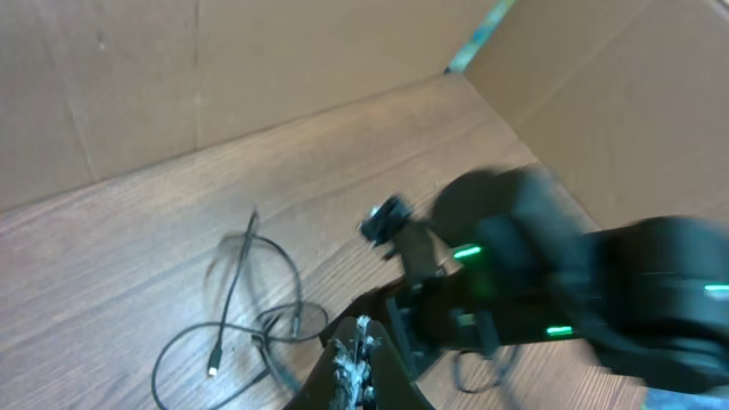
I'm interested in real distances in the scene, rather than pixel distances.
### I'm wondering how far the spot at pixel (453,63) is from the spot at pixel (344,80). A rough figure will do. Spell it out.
Forty centimetres.

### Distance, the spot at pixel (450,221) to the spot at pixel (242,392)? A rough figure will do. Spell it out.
Thirty-nine centimetres.

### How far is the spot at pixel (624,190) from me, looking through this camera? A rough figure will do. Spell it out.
Eighty-four centimetres.

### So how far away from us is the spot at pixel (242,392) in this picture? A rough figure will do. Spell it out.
Forty-six centimetres.

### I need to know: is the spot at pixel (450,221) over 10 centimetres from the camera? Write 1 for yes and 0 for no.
1

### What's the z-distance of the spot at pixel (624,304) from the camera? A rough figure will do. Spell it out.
Nineteen centimetres.

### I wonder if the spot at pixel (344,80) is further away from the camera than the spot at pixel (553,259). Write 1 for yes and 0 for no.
1

